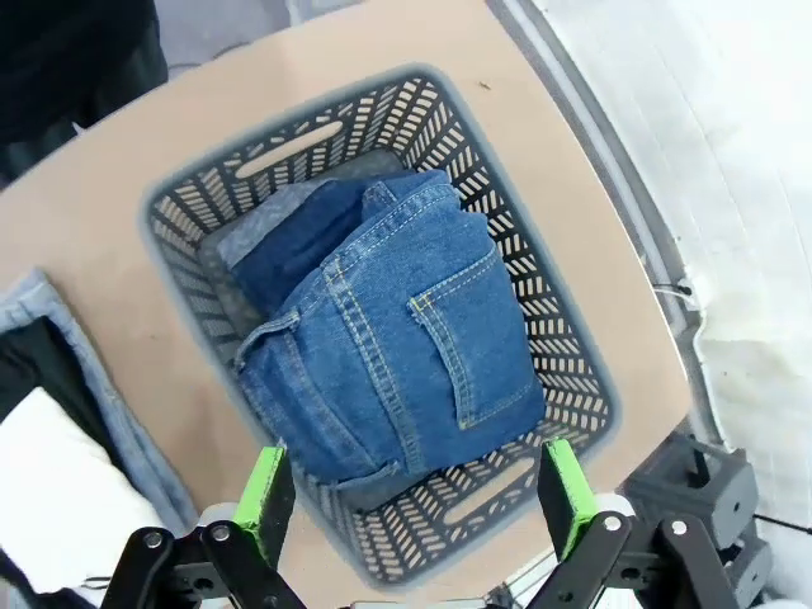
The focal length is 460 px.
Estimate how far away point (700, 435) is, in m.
1.635
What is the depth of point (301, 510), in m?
0.372
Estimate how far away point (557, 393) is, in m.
0.380
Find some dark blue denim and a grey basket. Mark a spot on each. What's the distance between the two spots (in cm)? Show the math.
Dark blue denim: at (292, 250), depth ≈ 35.9 cm
Grey basket: at (407, 111), depth ≈ 33.6 cm
Difference in the image plane ≈ 14.2 cm
Depth difference = 35.9 - 33.6 = 2.3 cm
Total distance = √(difference in the image plane² + depth difference²) = √(14.2² + 2.3²) = 14.4 cm
